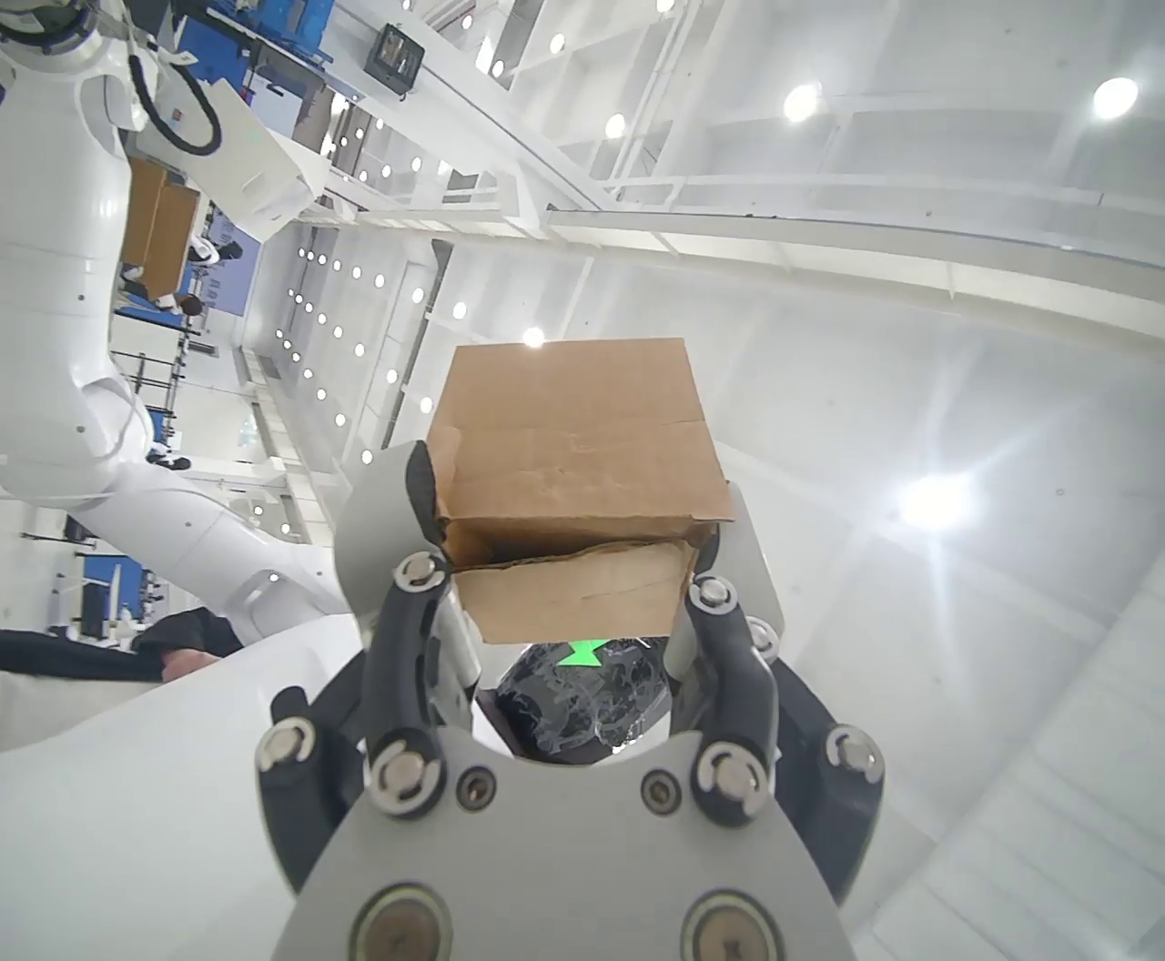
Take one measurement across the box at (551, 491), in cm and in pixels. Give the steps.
Physical span ≈ 7.3 cm
Opposite edges: (437, 498), (725, 481)
Span in pixels = √((725 − 437)² + (498 − 481)²) = 289 px
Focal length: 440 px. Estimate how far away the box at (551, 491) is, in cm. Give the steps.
Distance from the camera = focal length × physical span ÷ span in pixels = 440 × 7.3 ÷ 289 = 11.1 cm
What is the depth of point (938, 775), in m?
3.40
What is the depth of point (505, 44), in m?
6.18
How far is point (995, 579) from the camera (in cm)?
358.8
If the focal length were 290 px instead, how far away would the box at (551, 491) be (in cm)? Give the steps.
Distance from the camera = focal length × physical span ÷ span in pixels = 290 × 7.3 ÷ 289 = 7.3 cm
